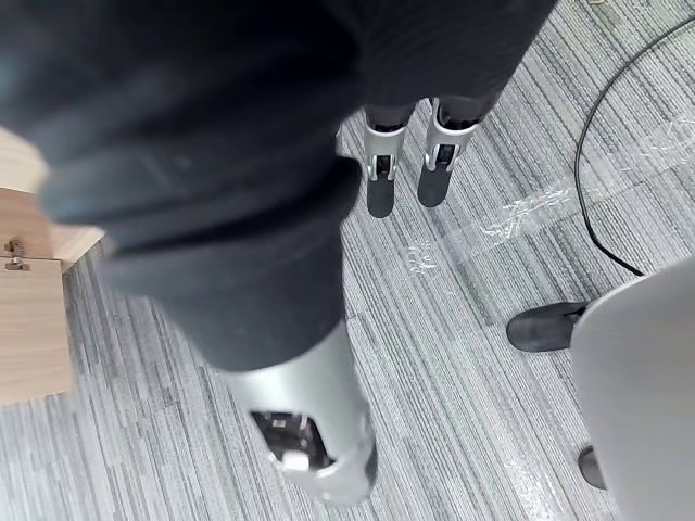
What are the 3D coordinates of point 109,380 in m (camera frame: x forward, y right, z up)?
(1.113, -0.773, -0.362)

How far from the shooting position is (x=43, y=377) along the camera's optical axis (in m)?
0.987

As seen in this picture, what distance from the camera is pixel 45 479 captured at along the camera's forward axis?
136.5 centimetres

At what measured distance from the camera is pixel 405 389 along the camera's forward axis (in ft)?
2.056

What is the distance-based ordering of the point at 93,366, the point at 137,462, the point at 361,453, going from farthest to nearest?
the point at 93,366
the point at 137,462
the point at 361,453

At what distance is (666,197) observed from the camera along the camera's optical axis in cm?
45.2

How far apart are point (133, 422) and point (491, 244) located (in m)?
1.158

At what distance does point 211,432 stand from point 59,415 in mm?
884

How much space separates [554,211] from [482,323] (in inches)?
8.33

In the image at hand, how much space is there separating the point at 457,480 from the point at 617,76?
69.1cm

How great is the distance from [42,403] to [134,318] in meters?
0.775

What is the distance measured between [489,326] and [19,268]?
132.1cm

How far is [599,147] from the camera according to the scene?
48.9cm

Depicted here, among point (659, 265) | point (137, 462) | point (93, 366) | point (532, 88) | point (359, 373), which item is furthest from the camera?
point (93, 366)

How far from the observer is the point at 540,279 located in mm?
526

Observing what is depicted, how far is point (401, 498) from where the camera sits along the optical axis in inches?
24.73

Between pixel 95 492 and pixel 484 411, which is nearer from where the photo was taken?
pixel 484 411

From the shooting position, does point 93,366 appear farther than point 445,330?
Yes

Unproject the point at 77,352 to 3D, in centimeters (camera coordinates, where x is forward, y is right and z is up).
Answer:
(121.0, -95.6, -29.0)

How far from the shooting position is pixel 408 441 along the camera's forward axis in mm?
622

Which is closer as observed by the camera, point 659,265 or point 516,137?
point 659,265

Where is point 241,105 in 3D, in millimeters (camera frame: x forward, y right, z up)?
(41, -12, 21)

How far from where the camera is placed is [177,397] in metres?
0.937
